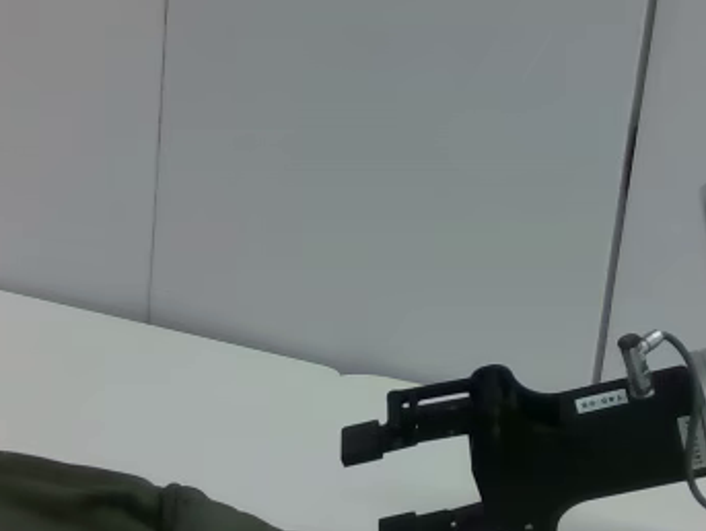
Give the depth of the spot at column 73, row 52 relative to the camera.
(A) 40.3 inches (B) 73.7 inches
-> A
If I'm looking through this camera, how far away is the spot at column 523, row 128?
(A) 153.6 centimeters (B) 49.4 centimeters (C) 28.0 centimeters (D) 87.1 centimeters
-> D
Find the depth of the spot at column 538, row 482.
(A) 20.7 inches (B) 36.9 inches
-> A
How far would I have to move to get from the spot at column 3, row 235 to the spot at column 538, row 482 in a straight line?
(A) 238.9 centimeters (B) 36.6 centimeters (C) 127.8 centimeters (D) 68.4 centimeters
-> D
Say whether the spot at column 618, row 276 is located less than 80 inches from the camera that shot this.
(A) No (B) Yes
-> B
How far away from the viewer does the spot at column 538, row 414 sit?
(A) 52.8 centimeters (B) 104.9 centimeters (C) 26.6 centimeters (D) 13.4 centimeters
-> A
